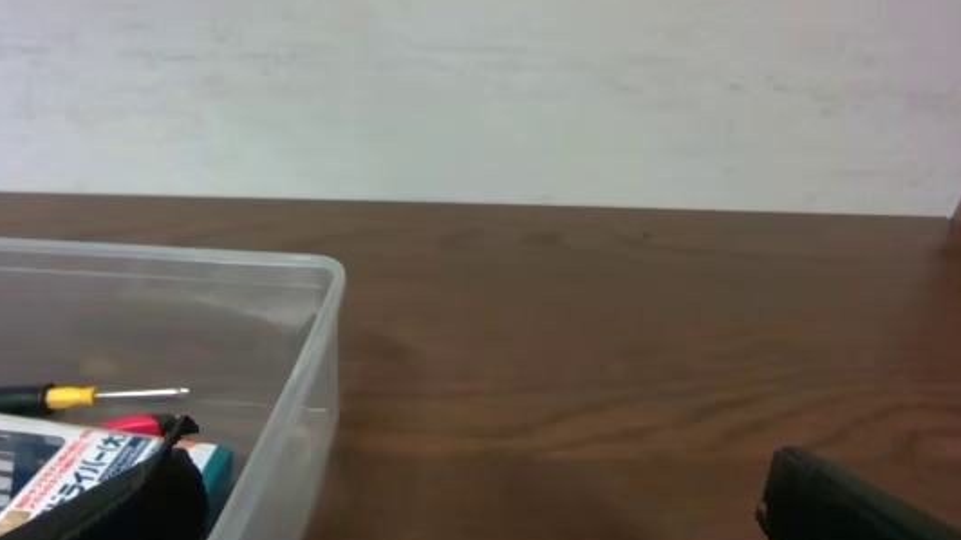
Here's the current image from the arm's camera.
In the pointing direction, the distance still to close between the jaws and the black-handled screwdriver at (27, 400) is 18 cm.
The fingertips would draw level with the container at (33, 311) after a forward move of 20 cm.
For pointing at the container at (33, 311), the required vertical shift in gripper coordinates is down.
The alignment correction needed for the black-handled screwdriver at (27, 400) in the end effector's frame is 24 cm to the left and 12 cm down.
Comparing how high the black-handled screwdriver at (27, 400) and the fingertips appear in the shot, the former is higher.
